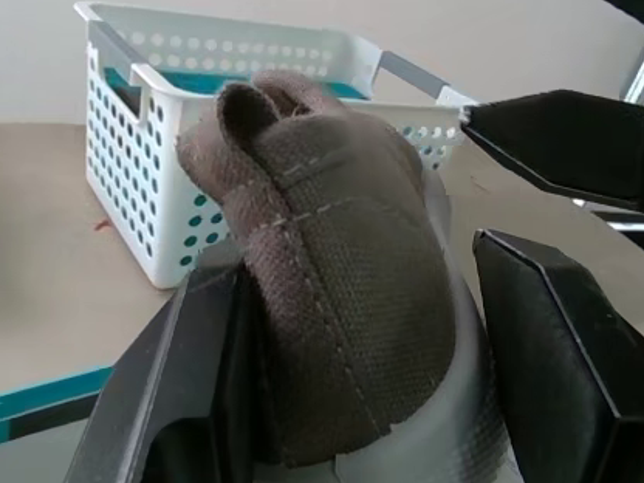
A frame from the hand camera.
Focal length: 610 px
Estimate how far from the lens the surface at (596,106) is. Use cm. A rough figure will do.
roughly 15 centimeters
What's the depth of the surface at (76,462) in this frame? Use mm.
roughly 63 millimeters
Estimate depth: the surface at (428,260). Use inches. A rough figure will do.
roughly 3 inches
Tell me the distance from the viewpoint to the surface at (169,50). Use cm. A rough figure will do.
roughly 44 centimeters
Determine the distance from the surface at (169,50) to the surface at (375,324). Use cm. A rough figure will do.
roughly 41 centimeters
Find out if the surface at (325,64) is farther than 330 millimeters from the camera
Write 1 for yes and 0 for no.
1
